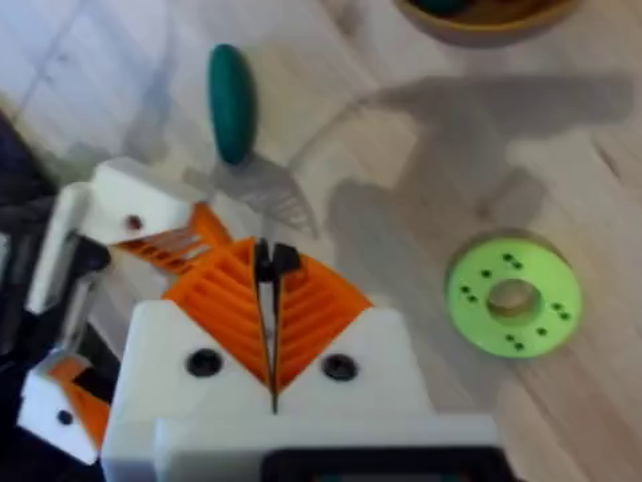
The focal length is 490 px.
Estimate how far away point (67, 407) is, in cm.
28.1
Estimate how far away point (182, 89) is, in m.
0.405
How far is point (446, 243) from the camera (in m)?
0.377
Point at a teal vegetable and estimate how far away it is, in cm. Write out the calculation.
Location: (232, 85)
Endpoints: (227, 44), (238, 164)
Span in pixels = √((238 - 227)² + (164 - 44)²) = 121 px
Physical span ≈ 9.0 cm
Distance = focal length · physical span / span in pixels = 490 · 9.0 / 121 = 36.4 cm
